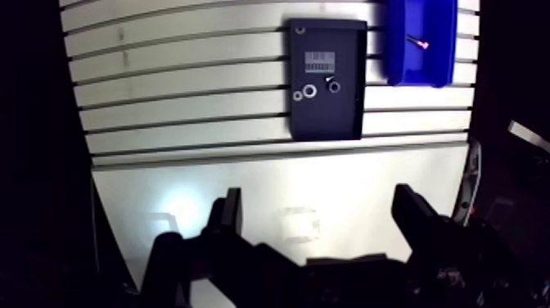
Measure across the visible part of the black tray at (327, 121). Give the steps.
Physical size ≈ 13.5 cm
Opposite edges: (286, 79), (365, 79)
Apparent size = 365 - 286 = 79 px
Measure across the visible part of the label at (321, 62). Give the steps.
Physical size ≈ 5.2 cm
Opposite edges: (304, 62), (335, 62)
Apparent size = 335 - 304 = 31 px
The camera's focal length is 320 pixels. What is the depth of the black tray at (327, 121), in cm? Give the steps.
Depth = focal length · physical size / apparent size = 320 · 13.5 / 79 = 54.7 cm
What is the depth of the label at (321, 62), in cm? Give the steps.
Depth = focal length · physical size / apparent size = 320 · 5.2 / 31 = 53.7 cm
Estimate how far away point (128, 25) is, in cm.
47.2
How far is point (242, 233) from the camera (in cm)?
64.7
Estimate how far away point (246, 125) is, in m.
0.56
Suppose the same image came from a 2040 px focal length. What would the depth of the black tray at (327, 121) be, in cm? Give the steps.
Depth = focal length · physical size / apparent size = 2040 · 13.5 / 79 = 348.6 cm
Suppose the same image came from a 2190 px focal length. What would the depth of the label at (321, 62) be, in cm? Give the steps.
Depth = focal length · physical size / apparent size = 2190 · 5.2 / 31 = 367.4 cm
